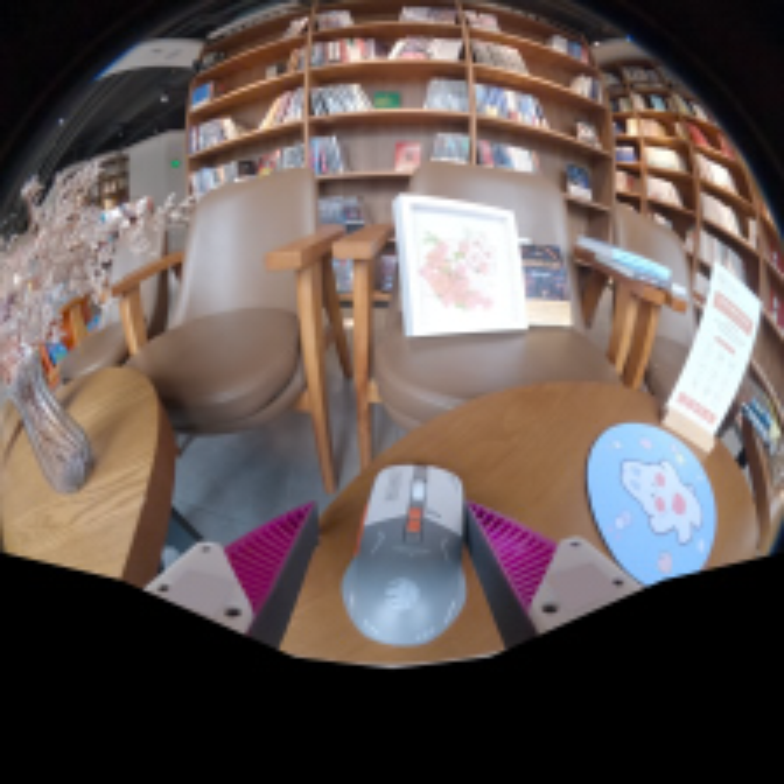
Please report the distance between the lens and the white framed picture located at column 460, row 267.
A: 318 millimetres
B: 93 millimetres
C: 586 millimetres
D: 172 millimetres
C: 586 millimetres
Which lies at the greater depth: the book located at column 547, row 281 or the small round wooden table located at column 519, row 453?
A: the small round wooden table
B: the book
B: the book
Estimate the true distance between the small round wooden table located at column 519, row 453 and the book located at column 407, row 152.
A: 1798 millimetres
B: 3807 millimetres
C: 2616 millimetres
A: 1798 millimetres
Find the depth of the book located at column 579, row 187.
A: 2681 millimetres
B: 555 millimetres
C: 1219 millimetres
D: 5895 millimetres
C: 1219 millimetres
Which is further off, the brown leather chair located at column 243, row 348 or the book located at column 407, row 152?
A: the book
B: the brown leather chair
A: the book
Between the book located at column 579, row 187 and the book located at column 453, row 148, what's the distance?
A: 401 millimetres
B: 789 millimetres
B: 789 millimetres
